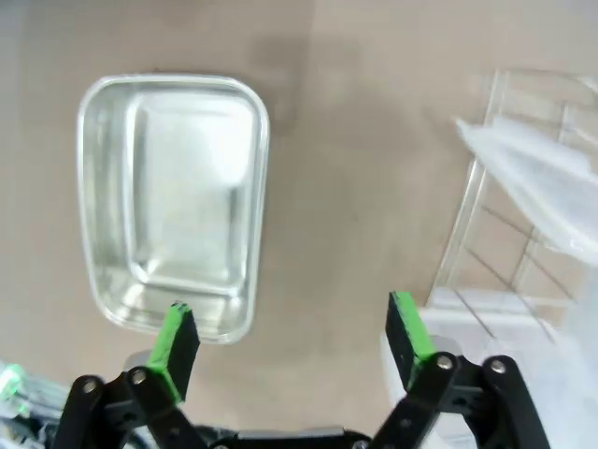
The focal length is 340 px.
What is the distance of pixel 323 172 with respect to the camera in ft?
0.84

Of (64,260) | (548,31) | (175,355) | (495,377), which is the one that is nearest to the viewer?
(495,377)

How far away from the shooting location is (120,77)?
8.70 inches

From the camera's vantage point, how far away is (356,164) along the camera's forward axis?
0.25 m

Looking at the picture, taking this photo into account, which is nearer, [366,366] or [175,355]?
[175,355]

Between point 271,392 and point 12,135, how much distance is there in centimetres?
38.1

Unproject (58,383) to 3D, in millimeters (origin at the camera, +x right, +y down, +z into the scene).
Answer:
(-338, 213, 357)

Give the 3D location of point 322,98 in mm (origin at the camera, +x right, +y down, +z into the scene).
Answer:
(17, -96, 235)

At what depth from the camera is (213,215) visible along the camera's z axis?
26.7 centimetres

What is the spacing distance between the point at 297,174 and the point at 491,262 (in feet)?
0.65

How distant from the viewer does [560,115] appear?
0.23 metres

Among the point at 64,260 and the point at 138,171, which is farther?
the point at 64,260

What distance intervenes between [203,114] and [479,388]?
9.40 inches

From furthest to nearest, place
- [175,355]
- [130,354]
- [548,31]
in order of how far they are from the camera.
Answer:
[130,354], [548,31], [175,355]

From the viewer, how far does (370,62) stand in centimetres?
22.5

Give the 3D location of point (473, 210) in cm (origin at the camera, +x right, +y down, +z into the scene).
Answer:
(15.0, -1.8, 26.7)

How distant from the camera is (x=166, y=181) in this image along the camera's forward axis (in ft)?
0.84

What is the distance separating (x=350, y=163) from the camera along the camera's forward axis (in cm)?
25.3

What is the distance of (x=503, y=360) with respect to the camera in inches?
3.44

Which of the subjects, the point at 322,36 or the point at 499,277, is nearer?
the point at 322,36

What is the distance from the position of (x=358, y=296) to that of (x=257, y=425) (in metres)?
0.22

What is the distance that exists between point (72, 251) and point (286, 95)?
24.5 centimetres
